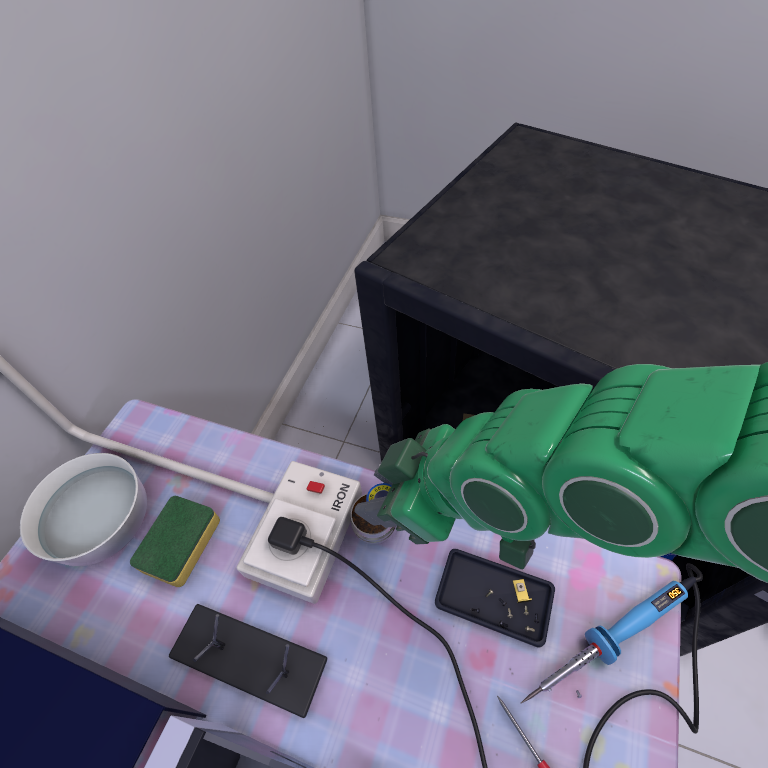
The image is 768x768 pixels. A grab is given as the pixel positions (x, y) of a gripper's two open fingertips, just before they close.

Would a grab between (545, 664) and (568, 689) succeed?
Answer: Yes

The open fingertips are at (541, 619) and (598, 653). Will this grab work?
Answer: No

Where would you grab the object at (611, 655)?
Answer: [[548, 659], [574, 690]]

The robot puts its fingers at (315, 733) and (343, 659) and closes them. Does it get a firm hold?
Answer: No

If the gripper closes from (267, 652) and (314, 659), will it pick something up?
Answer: Yes

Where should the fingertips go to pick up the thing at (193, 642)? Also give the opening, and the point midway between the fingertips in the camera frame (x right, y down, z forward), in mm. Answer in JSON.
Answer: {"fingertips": [[198, 679], [233, 610]], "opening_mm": 71, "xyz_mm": [-180, 279, 538]}

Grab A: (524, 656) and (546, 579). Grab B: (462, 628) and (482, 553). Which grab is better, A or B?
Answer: B

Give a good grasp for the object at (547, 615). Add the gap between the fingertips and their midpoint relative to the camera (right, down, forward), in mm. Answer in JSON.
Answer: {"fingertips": [[484, 637], [502, 559]], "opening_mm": 90, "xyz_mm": [127, 245, 577]}

